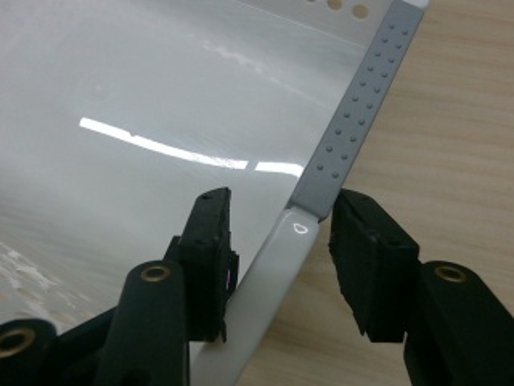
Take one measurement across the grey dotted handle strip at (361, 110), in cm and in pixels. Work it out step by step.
True size ~ 1.1 cm
Edge pixels: (341, 101), (374, 117)
Size in pixels = sqrt((374 - 341)**2 + (117 - 101)**2) = 37 px
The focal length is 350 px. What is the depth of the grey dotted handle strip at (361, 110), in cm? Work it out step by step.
Depth = focal length * true size / size in pixels = 350 * 1.1 / 37 = 10.4 cm
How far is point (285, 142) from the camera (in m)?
0.19
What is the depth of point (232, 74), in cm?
20.4
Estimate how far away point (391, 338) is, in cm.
7.5
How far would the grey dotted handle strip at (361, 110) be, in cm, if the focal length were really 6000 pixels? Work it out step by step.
Depth = focal length * true size / size in pixels = 6000 * 1.1 / 37 = 178.4 cm
